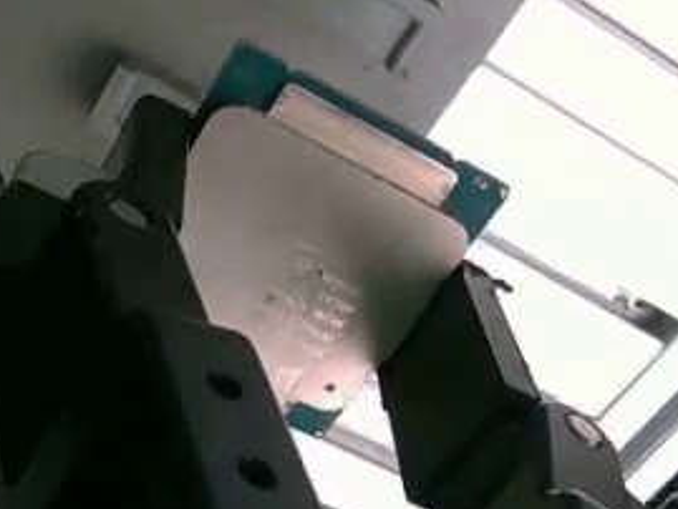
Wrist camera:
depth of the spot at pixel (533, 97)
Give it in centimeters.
Around 25.6 cm.
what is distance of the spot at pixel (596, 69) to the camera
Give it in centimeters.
The spot at pixel (596, 69) sits about 25.4 cm away.
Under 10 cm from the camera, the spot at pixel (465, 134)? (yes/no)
No
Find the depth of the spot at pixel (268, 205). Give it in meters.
I'd estimate 0.137 m.
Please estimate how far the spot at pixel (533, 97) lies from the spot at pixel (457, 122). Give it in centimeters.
It comes to 2.0 cm.
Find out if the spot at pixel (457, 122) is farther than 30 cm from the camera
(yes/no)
No
